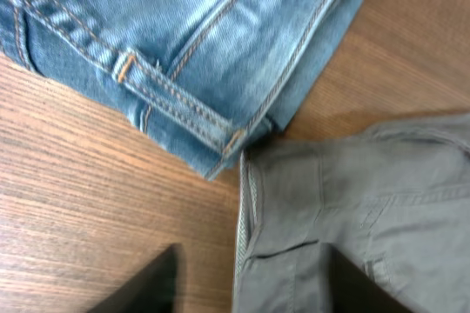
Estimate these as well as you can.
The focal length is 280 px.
Should the end effector go left or right so it's aligned with the grey cloth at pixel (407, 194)?
1) left 2) right
2)
Distance the end effector must still advance to draw level with the grey cloth?
1) 17.7 centimetres 2) 4.9 centimetres 3) 11.5 centimetres 4) 7.5 centimetres
3)
